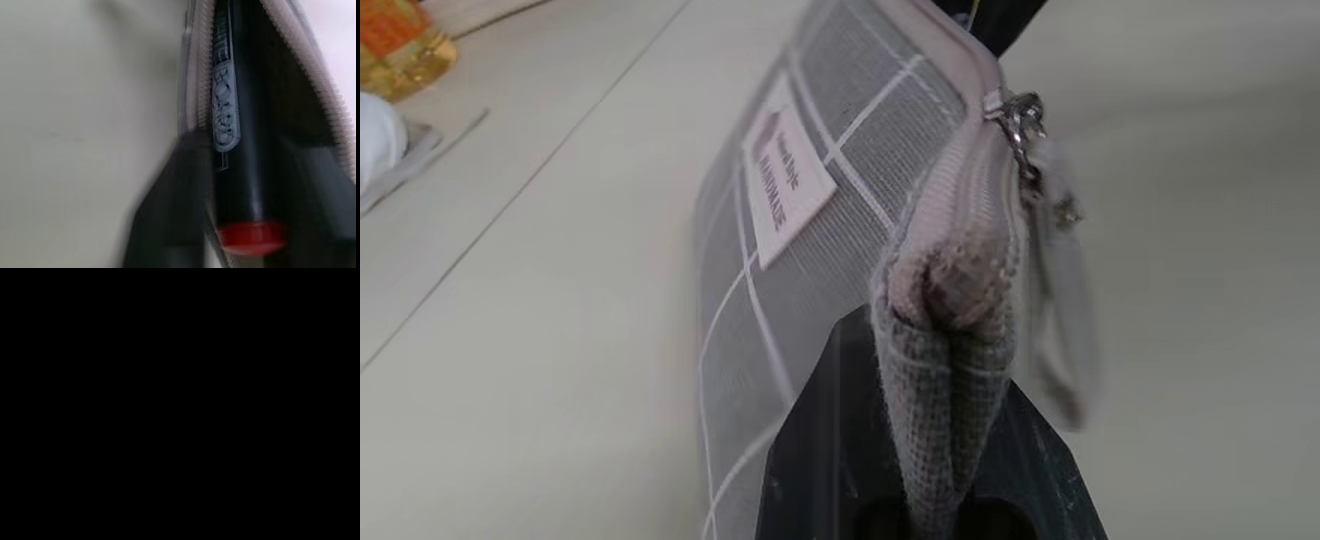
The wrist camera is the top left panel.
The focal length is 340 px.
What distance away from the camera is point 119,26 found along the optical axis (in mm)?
145

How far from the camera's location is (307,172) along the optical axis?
0.072m

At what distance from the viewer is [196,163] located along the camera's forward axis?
0.081 m

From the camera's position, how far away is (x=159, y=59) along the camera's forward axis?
0.155 meters

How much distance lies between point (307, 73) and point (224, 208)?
0.045 meters

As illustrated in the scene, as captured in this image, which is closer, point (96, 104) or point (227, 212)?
point (227, 212)

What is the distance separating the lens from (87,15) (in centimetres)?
13.7

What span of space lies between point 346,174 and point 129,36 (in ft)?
0.357

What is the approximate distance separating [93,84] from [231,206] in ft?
0.258

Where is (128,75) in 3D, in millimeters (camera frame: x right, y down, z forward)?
(-21, -25, 146)

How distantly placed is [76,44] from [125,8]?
1.12 inches

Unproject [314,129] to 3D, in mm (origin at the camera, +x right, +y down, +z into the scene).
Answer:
(39, -1, 92)

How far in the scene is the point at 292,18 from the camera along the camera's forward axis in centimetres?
9.5

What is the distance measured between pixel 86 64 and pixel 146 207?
84 millimetres

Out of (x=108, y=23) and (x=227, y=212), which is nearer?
(x=227, y=212)

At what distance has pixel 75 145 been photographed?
13.2 cm

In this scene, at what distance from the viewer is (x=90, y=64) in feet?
0.450

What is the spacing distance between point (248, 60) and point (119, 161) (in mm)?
69

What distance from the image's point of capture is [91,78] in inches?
5.39

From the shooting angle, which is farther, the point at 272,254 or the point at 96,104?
the point at 96,104

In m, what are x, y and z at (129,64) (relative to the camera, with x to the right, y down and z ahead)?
(-0.021, -0.030, 0.146)
